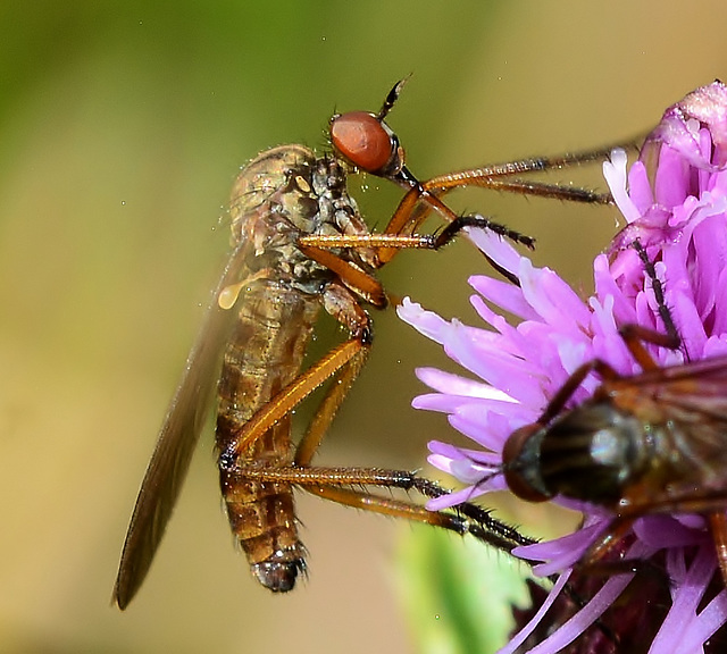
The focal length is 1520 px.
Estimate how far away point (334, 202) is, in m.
0.031
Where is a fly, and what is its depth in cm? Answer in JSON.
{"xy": [277, 330], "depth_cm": 3.2}
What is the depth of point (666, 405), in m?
0.022
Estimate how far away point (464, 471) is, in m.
0.024
